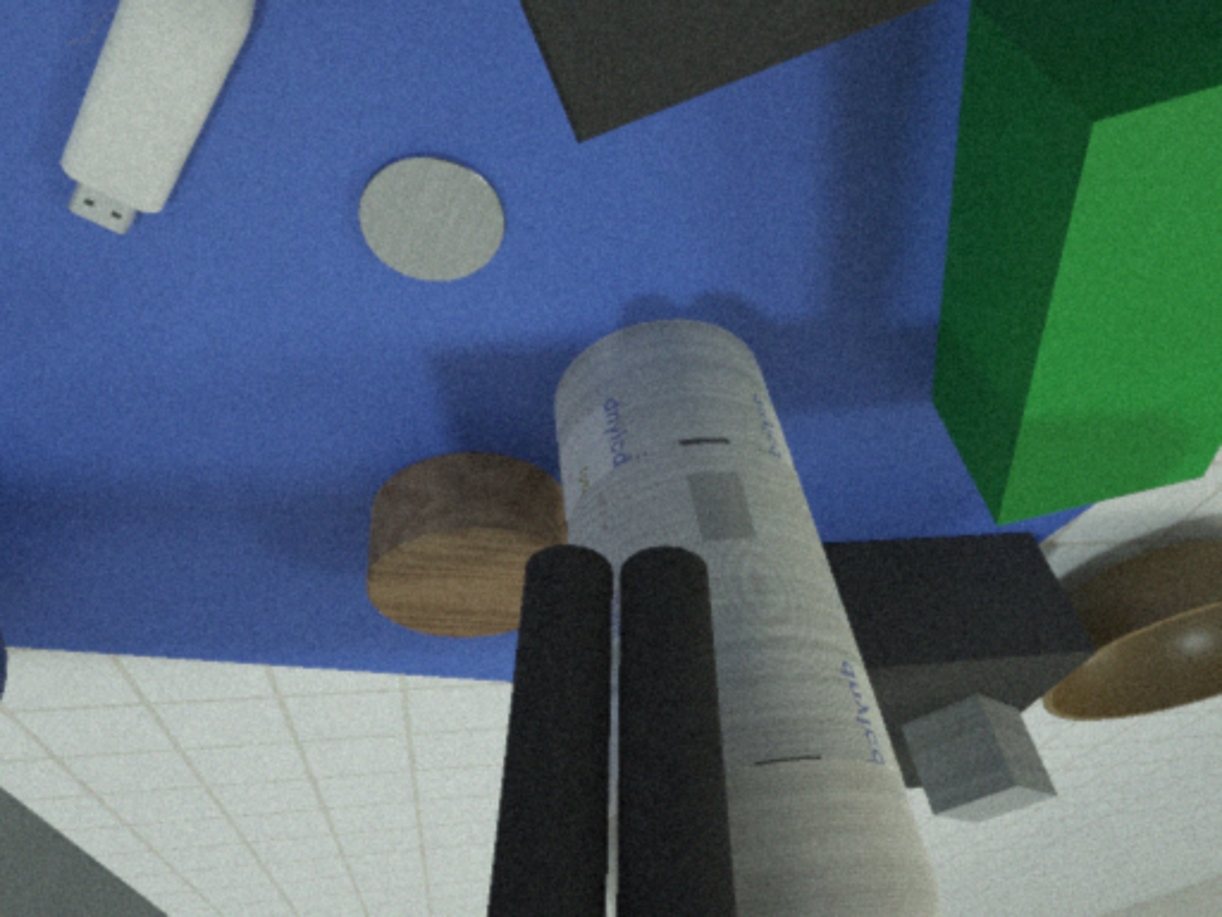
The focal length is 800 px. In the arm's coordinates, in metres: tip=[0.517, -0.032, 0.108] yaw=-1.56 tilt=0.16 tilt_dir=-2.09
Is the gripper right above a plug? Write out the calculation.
Plug: pixel (149, 103)
Spot straight below the gripper: (568, 261)
Offset right in the picture ≈ -0.056 m
Offset up in the picture ≈ 0.035 m
Picture right, in the arm's axes = (cos(yaw), sin(yaw)) = (cos(-1.56), sin(-1.56)) = (0.011, -1.000)
Picture up, in the arm's axes = (-sin(yaw), cos(yaw)) = (1.000, 0.011)
Move = offset right × picture right + offset up × picture up = -0.056 × (0.011, -1.000) + 0.035 × (1.000, 0.011) = (0.034, 0.056) m
Target = tip + move = (0.517, -0.032) + (0.034, 0.056) = (0.551, 0.024) m
Distance to move = √(0.034² + 0.056²) = 0.066 m
Lined up (within 0.02 m)? 0.066 ≥ 0.02, so no
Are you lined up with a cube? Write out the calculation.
Cube: pixel (977, 760)
Spot straight below the gripper: (568, 261)
Offset right in the picture ≈ 0.104 m
Offset up in the picture ≈ -0.134 m
Picture right, in the arm's axes = (cos(yaw), sin(yaw)) = (cos(-1.56), sin(-1.56)) = (0.011, -1.000)
Picture up, in the arm's axes = (-sin(yaw), cos(yaw)) = (1.000, 0.011)
Move = offset right × picture right + offset up × picture up = 0.104 × (0.011, -1.000) + (-0.134) × (1.000, 0.011) = (-0.133, -0.105) m
Target = tip + move = (0.517, -0.032) + (-0.133, -0.105) = (0.384, -0.137) m
Distance to move = √((-0.133)² + (-0.105)²) = 0.169 m
Lined up (within 0.02 m)? 0.169 ≥ 0.02, so no
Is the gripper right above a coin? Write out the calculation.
Coin: pixel (430, 216)
Spot straight below the gripper: (568, 261)
Offset right in the picture ≈ -0.022 m
Offset up in the picture ≈ 0.012 m
Picture right, in the arm's axes = (cos(yaw), sin(yaw)) = (cos(-1.56), sin(-1.56)) = (0.011, -1.000)
Picture up, in the arm's axes = (-sin(yaw), cos(yaw)) = (1.000, 0.011)
Move = offset right × picture right + offset up × picture up = -0.022 × (0.011, -1.000) + 0.012 × (1.000, 0.011) = (0.012, 0.022) m
Target = tip + move = (0.517, -0.032) + (0.012, 0.022) = (0.529, -0.010) m
Distance to move = √(0.012² + 0.022²) = 0.025 m
Lined up (within 0.02 m)? 0.025 ≥ 0.02, so no
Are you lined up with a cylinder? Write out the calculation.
Cylinder: pixel (459, 543)
Spot straight below the gripper: (568, 261)
Offset right in the picture ≈ -0.027 m
Offset up in the picture ≈ -0.053 m
Picture right, in the arm's axes = (cos(yaw), sin(yaw)) = (cos(-1.56), sin(-1.56)) = (0.011, -1.000)
Picture up, in the arm's axes = (-sin(yaw), cos(yaw)) = (1.000, 0.011)
Move = offset right × picture right + offset up × picture up = -0.027 × (0.011, -1.000) + (-0.053) × (1.000, 0.011) = (-0.053, 0.026) m
Target = tip + move = (0.517, -0.032) + (-0.053, 0.026) = (0.464, -0.006) m
Distance to move = √((-0.053)² + 0.026²) = 0.059 m
Lined up (within 0.02 m)? 0.059 ≥ 0.02, so no
